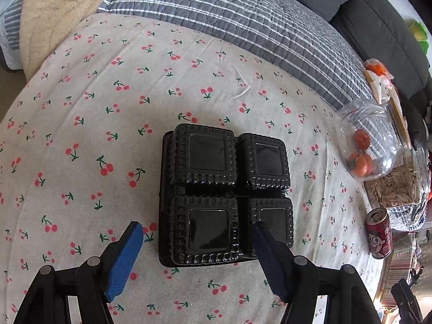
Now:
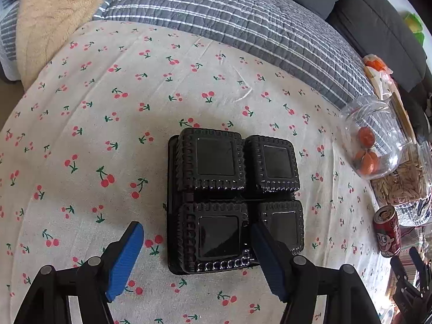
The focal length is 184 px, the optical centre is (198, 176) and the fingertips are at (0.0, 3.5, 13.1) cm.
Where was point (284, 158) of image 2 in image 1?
[276, 156]
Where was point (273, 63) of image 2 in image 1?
[273, 62]
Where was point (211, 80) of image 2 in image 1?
[210, 76]
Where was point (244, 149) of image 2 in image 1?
[236, 146]
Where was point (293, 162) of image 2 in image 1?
[284, 161]
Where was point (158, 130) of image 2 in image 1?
[156, 123]
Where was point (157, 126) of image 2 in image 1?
[156, 119]
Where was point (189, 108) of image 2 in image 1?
[188, 103]
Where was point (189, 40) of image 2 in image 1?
[191, 36]
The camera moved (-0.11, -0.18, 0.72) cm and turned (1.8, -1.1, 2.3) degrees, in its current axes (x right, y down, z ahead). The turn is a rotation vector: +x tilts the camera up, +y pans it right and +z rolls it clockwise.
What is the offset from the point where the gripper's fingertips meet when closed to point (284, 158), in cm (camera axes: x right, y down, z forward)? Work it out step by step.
In image 1: (276, 156)
Lens distortion: small
Without the rotation = (276, 156) rotated by (-1.8, 1.1, -2.3) degrees = (279, 158)
Parallax in x = 279 - 284 = -5 px, too small to triangulate
Depth ≈ 13.8 cm
Right of the camera ≈ 7.1 cm
Down from the camera ≈ -1.5 cm
From the fingertips = (right, down, depth) - fingertips = (7.1, -1.5, 13.8) - (0.0, 3.5, 13.1) = (7.1, -5.0, 0.7) cm
Would the fingertips close on that exact spot? no
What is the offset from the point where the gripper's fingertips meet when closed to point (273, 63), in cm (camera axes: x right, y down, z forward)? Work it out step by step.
In image 1: (273, 62)
Lens distortion: too large to triangulate
Depth ≈ 23.0 cm
Right of the camera ≈ 11.8 cm
Down from the camera ≈ -17.8 cm
From the fingertips = (right, down, depth) - fingertips = (11.8, -17.8, 23.0) - (0.0, 3.5, 13.1) = (11.8, -21.3, 9.9) cm
Would the fingertips close on that exact spot? no
